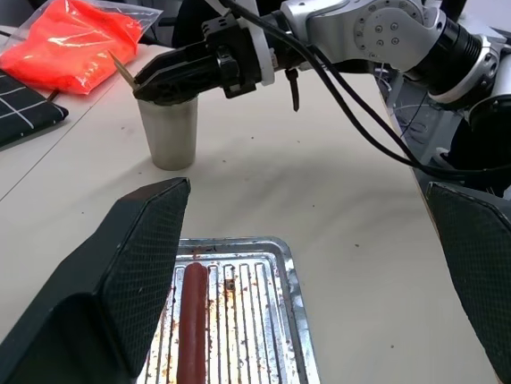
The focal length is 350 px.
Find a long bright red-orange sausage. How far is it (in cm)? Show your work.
Pixel: (191, 370)
Opposite edges: (180, 323), (205, 324)
Size in pixels = √((205 − 180)² + (324 − 323)²) = 25 px
True size ≈ 1.6 cm
Distance from the camera = focal length × true size ÷ size in pixels = 350 × 1.6 ÷ 25 = 22.4 cm
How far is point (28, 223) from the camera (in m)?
0.291
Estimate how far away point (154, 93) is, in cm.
29.8
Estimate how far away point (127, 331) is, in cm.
6.4
